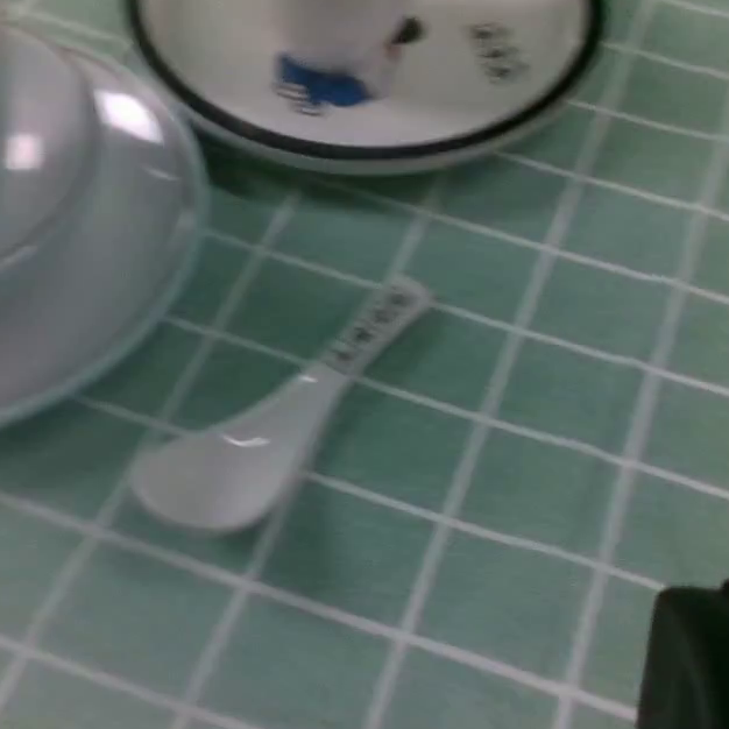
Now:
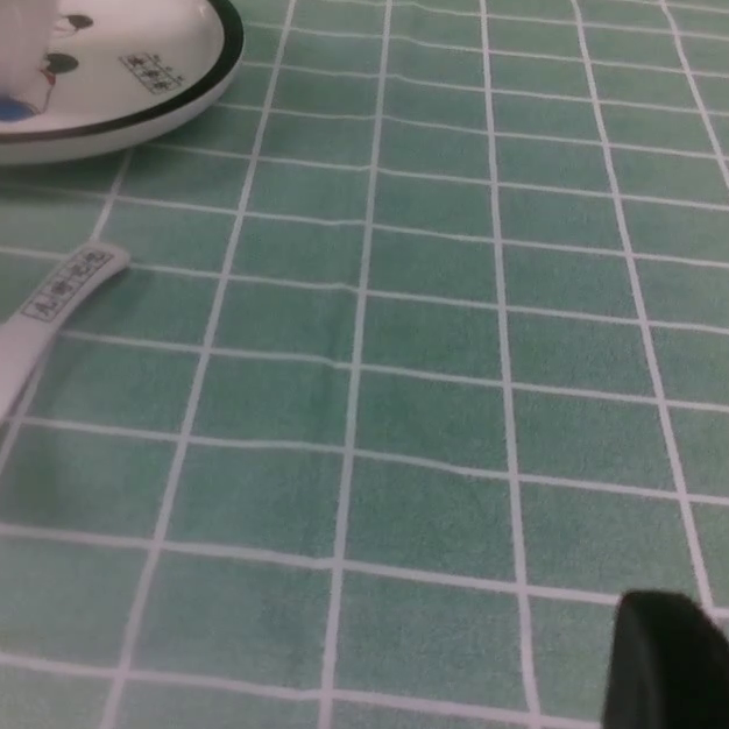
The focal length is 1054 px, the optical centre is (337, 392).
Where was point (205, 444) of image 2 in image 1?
[464, 530]
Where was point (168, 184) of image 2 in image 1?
[478, 202]
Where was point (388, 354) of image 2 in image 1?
[666, 454]
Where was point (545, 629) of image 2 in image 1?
out of view
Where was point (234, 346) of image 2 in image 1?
[514, 419]
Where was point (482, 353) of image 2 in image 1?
out of view
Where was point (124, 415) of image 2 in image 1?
[395, 483]
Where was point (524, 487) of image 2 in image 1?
out of view
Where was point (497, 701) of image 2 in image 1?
out of view
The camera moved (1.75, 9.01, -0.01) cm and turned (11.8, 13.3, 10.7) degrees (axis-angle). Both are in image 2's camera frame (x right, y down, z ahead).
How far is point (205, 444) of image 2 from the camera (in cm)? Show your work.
Same point in image 1: (464, 530)
Lens distortion: small
Corrected for the turn = (464, 530) rotated by (-11.8, -13.3, -10.7) degrees = (265, 755)
Disparity in y = 755 − 444 = 311 px
Pixels from centre = 755 − 392 = 363 px
Depth = (focal length × move down − pixels from centre × move ahead) / disparity = (1054 × 9.01 − 363 × (-0.01)) / 311 = (9496.54 − (-3.63)) / 311 = 9500.17 / 311 = 30.5 cm
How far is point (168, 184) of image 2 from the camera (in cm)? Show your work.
Same point in image 1: (478, 202)
Lens distortion: small
Corrected for the turn = (478, 202) rotated by (-11.8, -13.3, -10.7) degrees = (215, 421)
Disparity in y = 421 − 184 = 237 px
Pixels from centre = 421 − 392 = 29 px
Depth = (focal length × move down − pixels from centre × move ahead) / disparity = (1054 × 9.01 − 29 × (-0.01)) / 237 = (9496.54 − (-0.29)) / 237 = 9496.83 / 237 = 40.1 cm
